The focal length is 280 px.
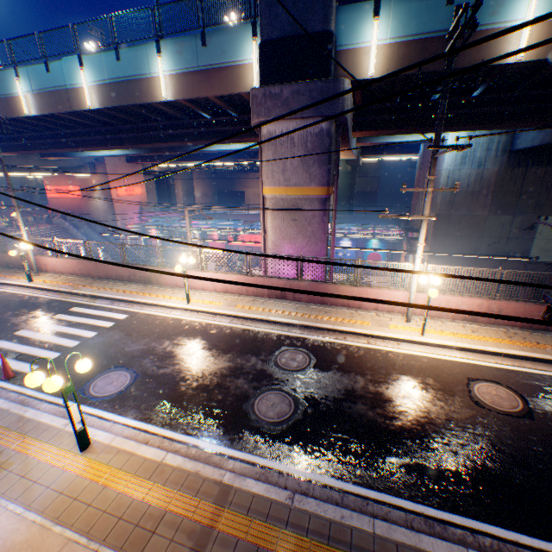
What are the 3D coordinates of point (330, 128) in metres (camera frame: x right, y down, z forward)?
(2.34, -6.31, 11.78)

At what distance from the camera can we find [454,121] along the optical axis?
1369 cm

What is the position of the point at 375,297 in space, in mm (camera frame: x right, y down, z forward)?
(4255, 903, 11789)

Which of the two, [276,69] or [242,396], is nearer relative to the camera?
[242,396]

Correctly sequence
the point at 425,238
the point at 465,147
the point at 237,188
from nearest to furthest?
1. the point at 465,147
2. the point at 425,238
3. the point at 237,188

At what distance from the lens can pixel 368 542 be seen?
4379mm

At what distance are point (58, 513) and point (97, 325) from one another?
7901mm

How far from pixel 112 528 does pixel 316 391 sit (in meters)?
5.11

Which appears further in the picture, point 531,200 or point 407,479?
point 531,200

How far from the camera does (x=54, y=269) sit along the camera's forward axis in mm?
17359

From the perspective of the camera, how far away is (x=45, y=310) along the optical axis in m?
12.9

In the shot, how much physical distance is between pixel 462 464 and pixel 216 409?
18.6 feet

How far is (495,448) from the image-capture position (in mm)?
6086

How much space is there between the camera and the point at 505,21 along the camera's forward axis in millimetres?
9672

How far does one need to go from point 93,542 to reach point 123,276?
1345cm

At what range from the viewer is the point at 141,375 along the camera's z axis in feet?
27.9

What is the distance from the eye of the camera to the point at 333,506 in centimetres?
486

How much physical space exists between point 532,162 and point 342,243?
18.9 meters

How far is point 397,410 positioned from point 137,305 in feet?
38.5

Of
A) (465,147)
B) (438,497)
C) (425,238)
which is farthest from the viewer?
(425,238)

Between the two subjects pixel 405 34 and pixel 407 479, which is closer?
pixel 407 479

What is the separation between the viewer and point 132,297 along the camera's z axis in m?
13.7

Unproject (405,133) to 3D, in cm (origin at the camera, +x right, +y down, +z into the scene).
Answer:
(729, -801, 1549)
